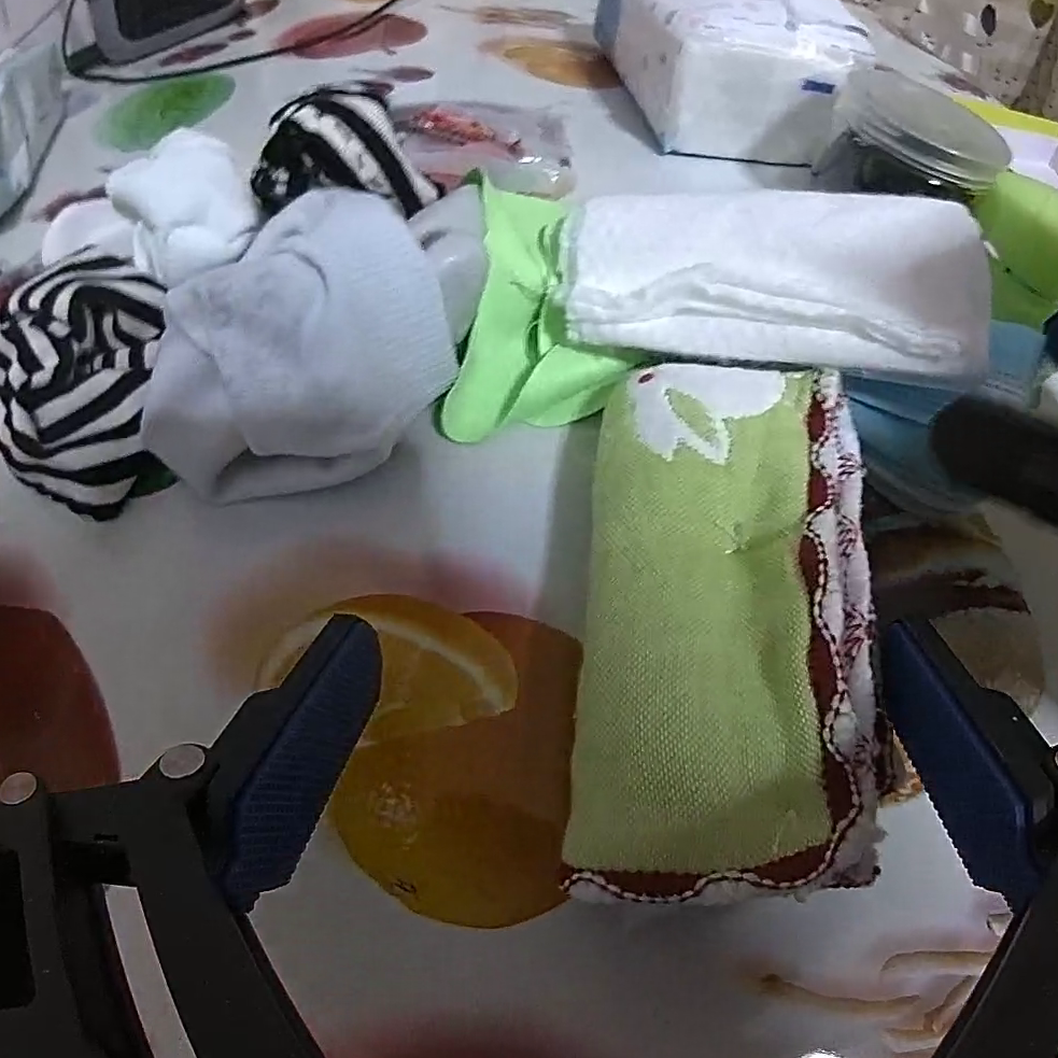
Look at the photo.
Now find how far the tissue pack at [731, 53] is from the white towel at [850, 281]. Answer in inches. That's roughly 5.5 in.
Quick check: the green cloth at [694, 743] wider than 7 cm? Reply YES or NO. NO
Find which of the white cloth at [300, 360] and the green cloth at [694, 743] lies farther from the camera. The white cloth, I'd say.
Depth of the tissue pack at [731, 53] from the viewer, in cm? Roughly 21.8 cm from the viewpoint.
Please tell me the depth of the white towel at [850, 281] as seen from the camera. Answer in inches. Roughly 5.3 in.
